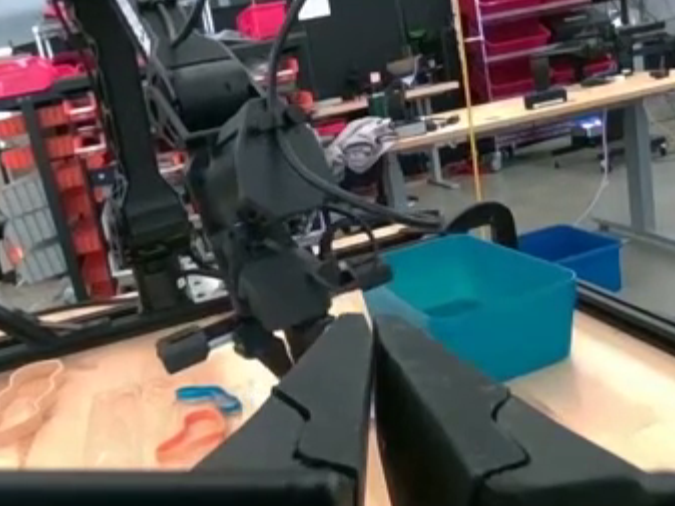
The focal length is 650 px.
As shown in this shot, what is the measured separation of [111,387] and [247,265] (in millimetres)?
273

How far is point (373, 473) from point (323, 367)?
363 mm

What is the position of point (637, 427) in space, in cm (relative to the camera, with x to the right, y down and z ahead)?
(18.7, 10.9, 41.8)

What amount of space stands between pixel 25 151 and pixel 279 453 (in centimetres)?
301.4

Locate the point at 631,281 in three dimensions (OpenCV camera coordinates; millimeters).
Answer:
(1189, 112, 2694)

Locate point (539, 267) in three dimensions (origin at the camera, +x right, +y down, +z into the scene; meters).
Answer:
(0.166, 0.011, 0.545)

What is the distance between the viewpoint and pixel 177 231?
722mm

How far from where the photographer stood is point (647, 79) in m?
2.857

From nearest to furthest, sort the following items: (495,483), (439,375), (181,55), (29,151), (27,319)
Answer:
1. (495,483)
2. (439,375)
3. (181,55)
4. (27,319)
5. (29,151)

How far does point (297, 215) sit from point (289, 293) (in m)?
0.057

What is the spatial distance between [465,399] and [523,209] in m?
3.704

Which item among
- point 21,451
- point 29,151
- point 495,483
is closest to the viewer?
point 495,483

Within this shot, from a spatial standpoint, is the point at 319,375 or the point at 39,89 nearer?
the point at 319,375

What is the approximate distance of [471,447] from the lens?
63 millimetres

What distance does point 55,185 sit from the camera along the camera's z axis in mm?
2599

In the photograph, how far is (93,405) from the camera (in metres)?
0.584

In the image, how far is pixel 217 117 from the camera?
0.447 meters

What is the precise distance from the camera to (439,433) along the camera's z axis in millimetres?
68

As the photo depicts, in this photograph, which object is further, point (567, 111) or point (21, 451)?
point (567, 111)

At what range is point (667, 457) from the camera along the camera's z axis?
38.7 cm

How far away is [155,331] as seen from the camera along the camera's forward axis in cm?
73.9

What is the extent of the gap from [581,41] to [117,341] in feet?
10.945

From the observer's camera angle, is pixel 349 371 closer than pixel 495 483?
No
